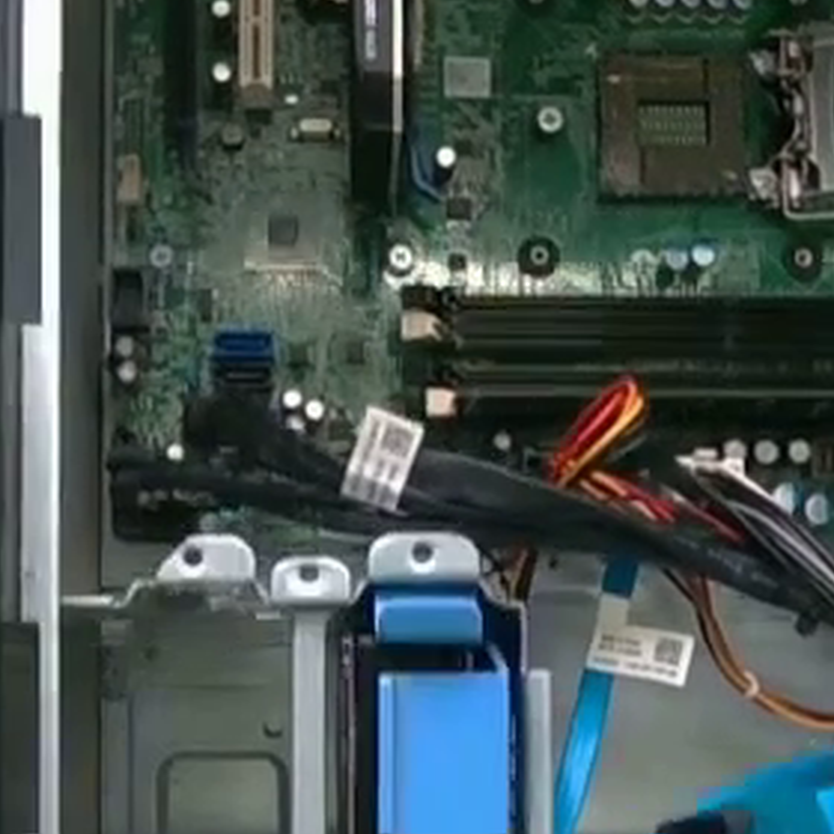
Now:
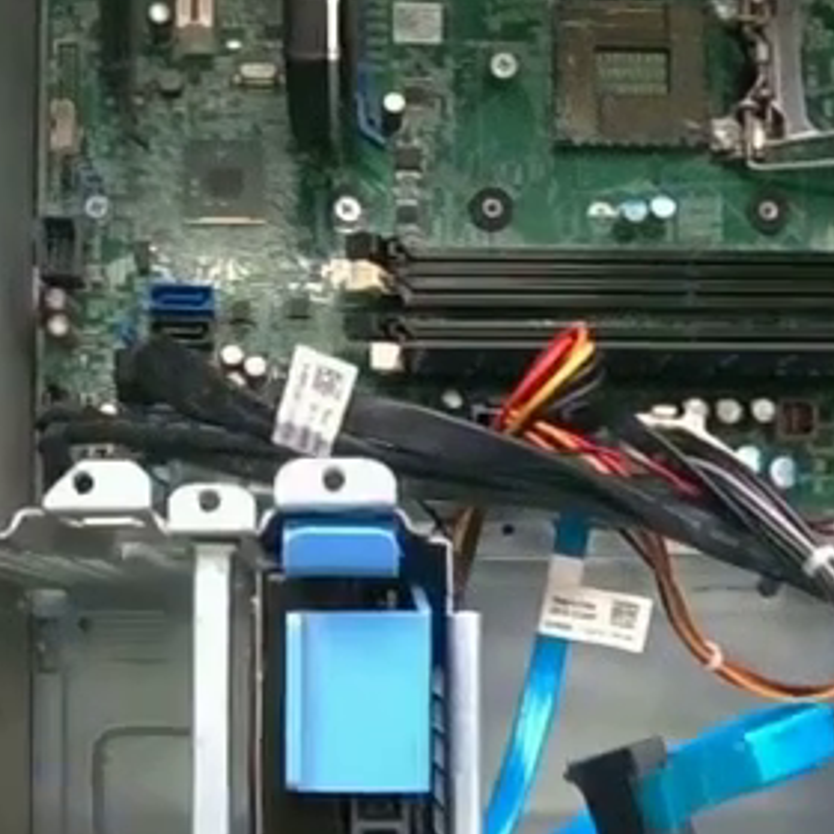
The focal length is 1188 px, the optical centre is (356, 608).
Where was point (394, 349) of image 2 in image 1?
[448, 396]
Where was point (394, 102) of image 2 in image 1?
[446, 156]
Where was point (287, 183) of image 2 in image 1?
[343, 231]
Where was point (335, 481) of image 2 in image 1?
[423, 554]
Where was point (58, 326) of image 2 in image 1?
[126, 372]
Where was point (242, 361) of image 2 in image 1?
[302, 405]
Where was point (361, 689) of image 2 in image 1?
[445, 745]
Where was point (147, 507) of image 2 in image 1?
[251, 579]
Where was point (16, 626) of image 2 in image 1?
[89, 660]
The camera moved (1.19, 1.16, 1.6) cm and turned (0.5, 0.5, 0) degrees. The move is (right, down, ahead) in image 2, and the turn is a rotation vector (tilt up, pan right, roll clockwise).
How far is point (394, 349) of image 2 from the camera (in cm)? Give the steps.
In image 1: (448, 396)
Lens distortion: small
Without the rotation = (448, 396) rotated by (-0.5, -0.5, 0) degrees = (437, 407)
Shift in y = 407 - 349 = 58 px
Pixels from centre = 407 - 608 = -201 px
Depth = (focal length * move down - pixels from centre * move ahead) / shift = (1188 * 1.16 - (-201) * 1.6) / 58 = (1378.08 - (-321.6)) / 58 = 1699.68 / 58 = 29.3 cm
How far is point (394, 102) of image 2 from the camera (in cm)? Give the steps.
In image 1: (446, 156)
Lens distortion: small
Without the rotation = (446, 156) rotated by (-0.5, -0.5, 0) degrees = (435, 168)
Shift in y = 168 - 102 = 66 px
Pixels from centre = 168 - 608 = -440 px
Depth = (focal length * move down - pixels from centre * move ahead) / shift = (1188 * 1.16 - (-440) * 1.6) / 66 = (1378.08 - (-704)) / 66 = 2082.08 / 66 = 31.5 cm
